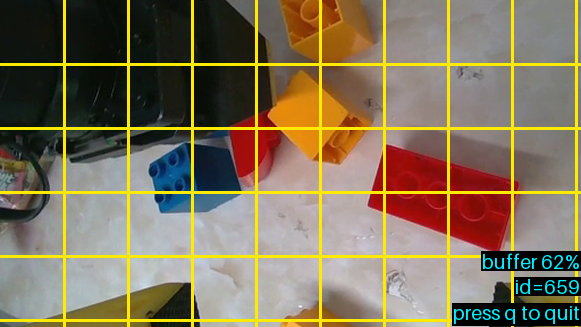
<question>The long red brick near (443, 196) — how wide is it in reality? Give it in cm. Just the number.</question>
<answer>3.1</answer>
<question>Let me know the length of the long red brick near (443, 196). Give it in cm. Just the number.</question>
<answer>6.4</answer>
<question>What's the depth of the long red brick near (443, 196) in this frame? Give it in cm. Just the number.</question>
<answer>20.4</answer>
